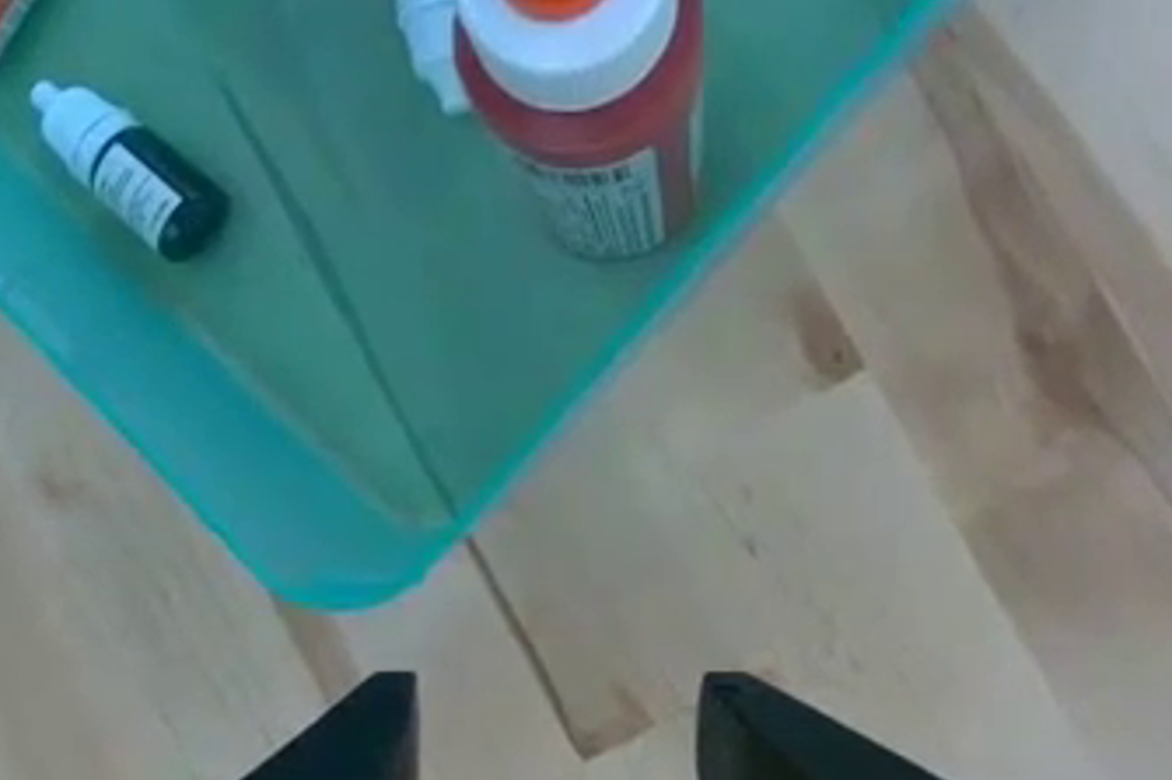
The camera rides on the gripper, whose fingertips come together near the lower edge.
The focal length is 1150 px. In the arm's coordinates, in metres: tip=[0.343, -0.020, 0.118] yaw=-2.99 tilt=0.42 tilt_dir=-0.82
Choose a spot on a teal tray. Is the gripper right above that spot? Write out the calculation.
Teal tray: at (344, 369)
Spot straight below the gripper: (680, 625)
Offset right in the picture ≈ -0.071 m
Offset up in the picture ≈ 0.053 m
Picture right, in the arm's axes = (cos(yaw), sin(yaw)) = (cos(-2.99), sin(-2.99)) = (-0.989, -0.151)
Picture up, in the arm's axes = (-sin(yaw), cos(yaw)) = (0.151, -0.989)
Move = offset right · picture right + offset up · picture up = -0.071 · (-0.989, -0.151) + 0.053 · (0.151, -0.989) = (0.078, -0.042) m
Target = tip + move = (0.343, -0.020) + (0.078, -0.042) = (0.421, -0.062) m
Length of the move = √(0.078² + (-0.042)²) = 0.089 m
Lined up (within 0.02 m)? 0.089 ≥ 0.02, so no
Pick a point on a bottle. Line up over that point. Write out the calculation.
Bottle: at (148, 183)
Spot straight below the gripper: (680, 625)
Offset right in the picture ≈ -0.107 m
Offset up in the picture ≈ 0.090 m
Picture right, in the arm's axes = (cos(yaw), sin(yaw)) = (cos(-2.99), sin(-2.99)) = (-0.989, -0.151)
Picture up, in the arm's axes = (-sin(yaw), cos(yaw)) = (0.151, -0.989)
Move = offset right · picture right + offset up · picture up = -0.107 · (-0.989, -0.151) + 0.090 · (0.151, -0.989) = (0.119, -0.073) m
Target = tip + move = (0.343, -0.020) + (0.119, -0.073) = (0.462, -0.093) m
Length of the move = √(0.119² + (-0.073)²) = 0.140 m
Lined up before moving (within 0.02 m)? 0.140 ≥ 0.02, so no
